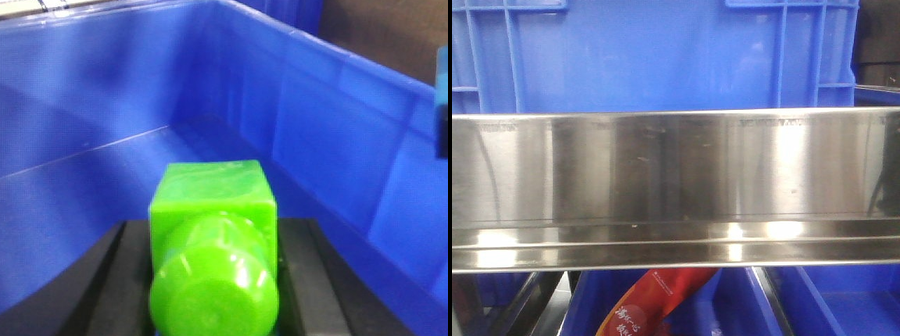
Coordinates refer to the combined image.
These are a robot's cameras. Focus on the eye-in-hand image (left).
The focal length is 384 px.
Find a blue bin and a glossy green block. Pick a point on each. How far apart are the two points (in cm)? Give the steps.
Blue bin: at (343, 121), depth: about 33.4 cm
Glossy green block: at (212, 199), depth: about 9.5 cm
Difference across the image: about 12.0 cm
Depth difference = 33.4 - 9.5 = 23.9 cm
Distance = sqrt(difference across the image^2 + depth difference^2) = sqrt(12.0^2 + 23.9^2) = 26.7 cm
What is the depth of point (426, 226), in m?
0.30
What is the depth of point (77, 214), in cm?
38.4
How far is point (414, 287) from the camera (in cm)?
31.7
